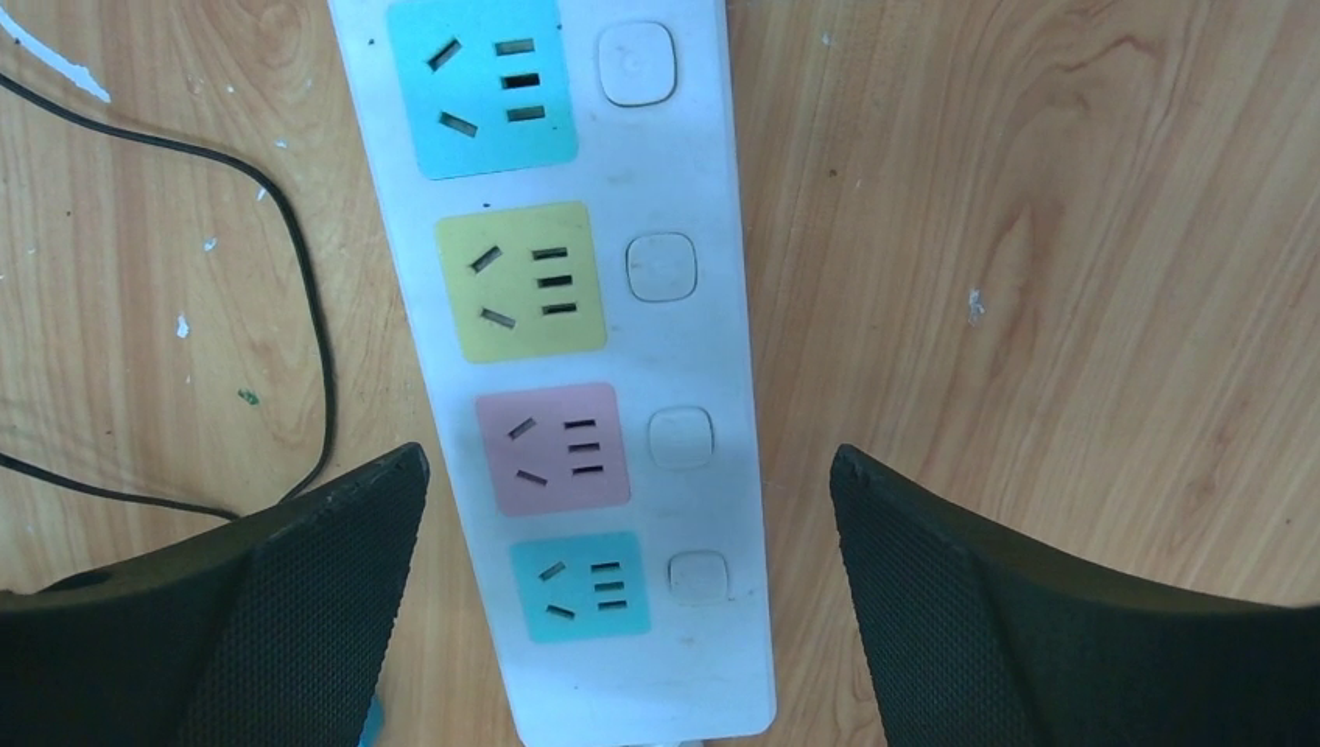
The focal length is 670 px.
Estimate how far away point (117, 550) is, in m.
0.211
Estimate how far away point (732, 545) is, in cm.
17.5
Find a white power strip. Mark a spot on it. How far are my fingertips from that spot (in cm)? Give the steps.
Where the fingertips would meet: pixel (627, 458), depth: about 14.9 cm
White power strip: pixel (547, 108), depth: about 13.6 cm
Forward = object depth - fingertip depth = 13.6 - 14.9 = -1.3 cm
Right of the fingertips: about -1.6 cm
Down from the fingertips: about -7.3 cm
Straight-line distance = sqrt(forward^2 + right^2 + down^2) = sqrt((-1.3)^2 + (-1.6)^2 + (-7.3)^2) = 7.6 cm
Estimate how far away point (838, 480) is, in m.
0.143
